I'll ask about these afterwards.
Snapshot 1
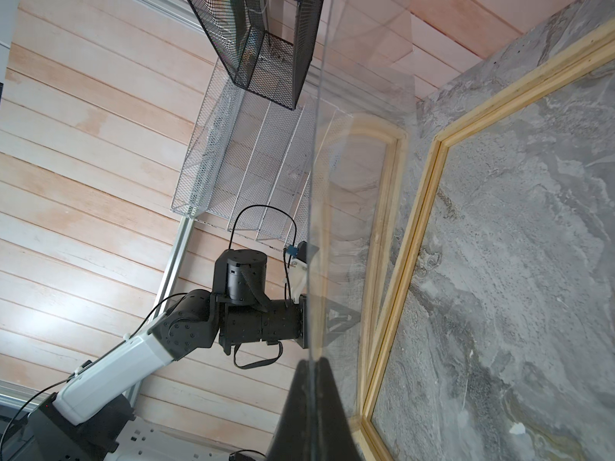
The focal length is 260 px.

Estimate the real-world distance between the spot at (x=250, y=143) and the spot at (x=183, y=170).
174mm
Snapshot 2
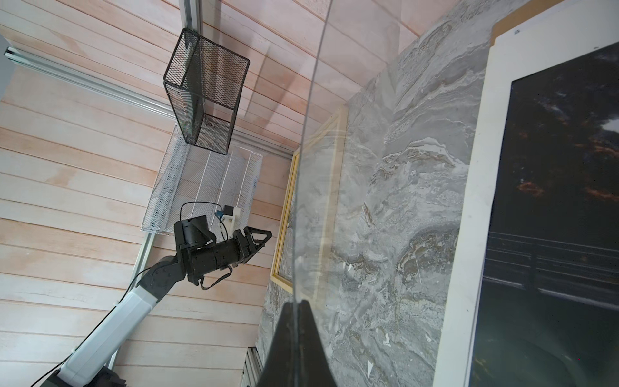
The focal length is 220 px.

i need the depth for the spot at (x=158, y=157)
791mm
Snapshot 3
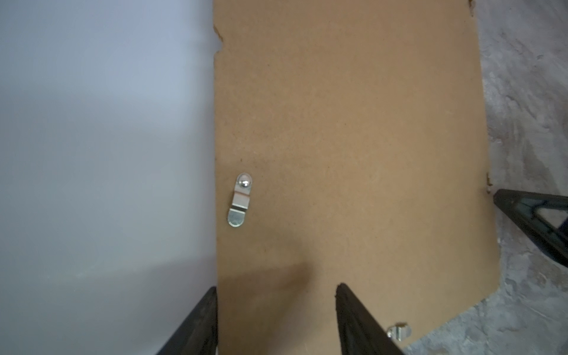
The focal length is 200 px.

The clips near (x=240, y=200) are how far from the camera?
96mm
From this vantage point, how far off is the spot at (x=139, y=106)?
107mm
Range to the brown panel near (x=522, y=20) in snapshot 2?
218mm
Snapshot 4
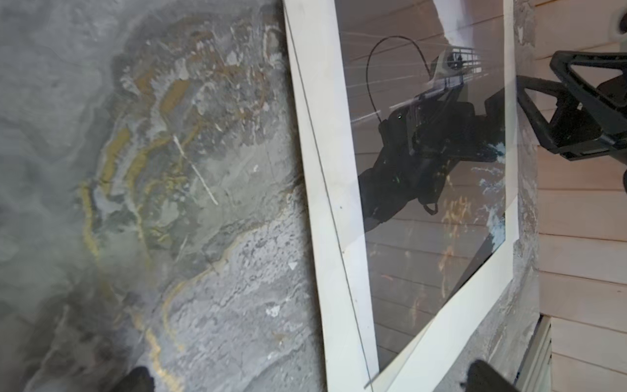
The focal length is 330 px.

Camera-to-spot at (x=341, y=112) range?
159mm
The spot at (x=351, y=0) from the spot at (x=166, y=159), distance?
115mm
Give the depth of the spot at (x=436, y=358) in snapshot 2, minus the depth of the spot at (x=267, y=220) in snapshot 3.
114mm
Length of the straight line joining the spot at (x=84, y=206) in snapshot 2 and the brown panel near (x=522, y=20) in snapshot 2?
1060mm
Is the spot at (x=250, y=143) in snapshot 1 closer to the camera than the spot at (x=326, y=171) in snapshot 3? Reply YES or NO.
NO
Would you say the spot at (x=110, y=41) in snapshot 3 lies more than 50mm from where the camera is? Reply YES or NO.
YES
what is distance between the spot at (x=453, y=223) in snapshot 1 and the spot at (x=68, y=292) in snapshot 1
934mm
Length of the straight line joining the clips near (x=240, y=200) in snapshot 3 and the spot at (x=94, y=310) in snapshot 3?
88mm
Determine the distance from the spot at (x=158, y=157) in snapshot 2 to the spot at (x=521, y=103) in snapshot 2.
923mm
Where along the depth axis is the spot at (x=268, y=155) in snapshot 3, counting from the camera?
102mm
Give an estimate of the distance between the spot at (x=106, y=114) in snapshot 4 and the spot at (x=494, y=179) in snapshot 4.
334mm
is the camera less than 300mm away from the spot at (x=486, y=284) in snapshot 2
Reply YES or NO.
YES
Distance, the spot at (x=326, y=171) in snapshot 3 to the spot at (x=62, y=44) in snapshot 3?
147mm
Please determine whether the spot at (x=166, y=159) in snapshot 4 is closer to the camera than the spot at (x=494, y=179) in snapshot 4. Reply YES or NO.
YES
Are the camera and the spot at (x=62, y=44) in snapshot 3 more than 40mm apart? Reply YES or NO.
YES
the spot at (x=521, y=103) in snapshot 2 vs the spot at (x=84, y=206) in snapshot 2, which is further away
The spot at (x=84, y=206) in snapshot 2
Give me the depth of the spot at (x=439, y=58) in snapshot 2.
309mm
